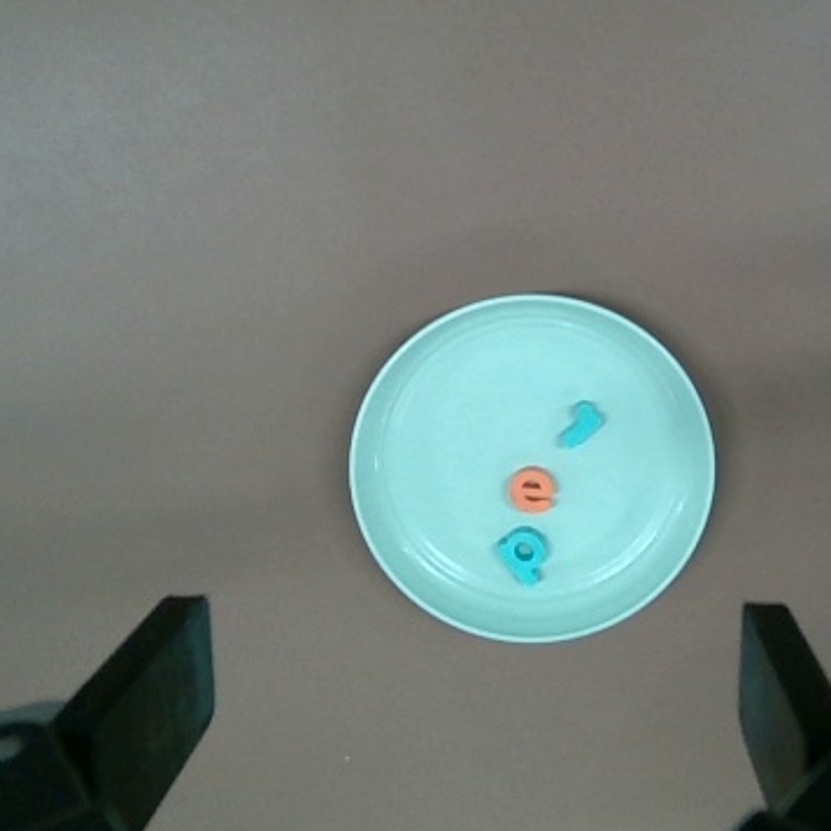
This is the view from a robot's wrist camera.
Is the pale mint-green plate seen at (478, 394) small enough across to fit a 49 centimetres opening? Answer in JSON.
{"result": true}
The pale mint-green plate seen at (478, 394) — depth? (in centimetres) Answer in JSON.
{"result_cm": 50.2}
